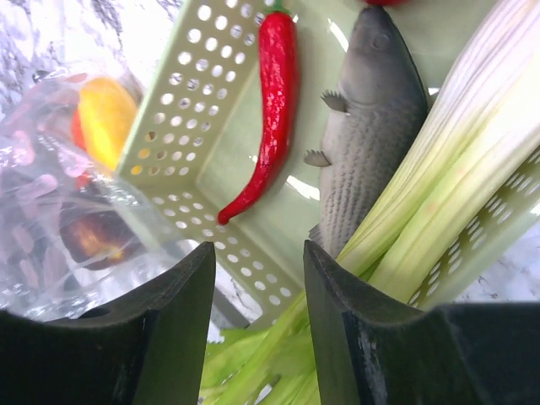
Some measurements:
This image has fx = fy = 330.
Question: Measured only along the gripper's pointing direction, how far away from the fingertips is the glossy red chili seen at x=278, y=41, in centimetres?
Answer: 14.5

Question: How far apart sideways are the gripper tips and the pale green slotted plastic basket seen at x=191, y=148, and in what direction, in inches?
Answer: left 2.3

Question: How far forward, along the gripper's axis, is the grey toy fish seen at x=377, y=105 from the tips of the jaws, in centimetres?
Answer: 8.1

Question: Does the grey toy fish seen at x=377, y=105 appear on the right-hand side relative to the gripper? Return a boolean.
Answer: true

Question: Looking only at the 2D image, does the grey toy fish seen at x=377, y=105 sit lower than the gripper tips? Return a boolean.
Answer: false

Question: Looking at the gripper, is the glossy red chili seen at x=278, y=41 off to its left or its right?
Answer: right

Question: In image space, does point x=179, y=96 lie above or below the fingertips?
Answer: above

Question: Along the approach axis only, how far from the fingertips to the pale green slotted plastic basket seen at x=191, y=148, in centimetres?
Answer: 13.1

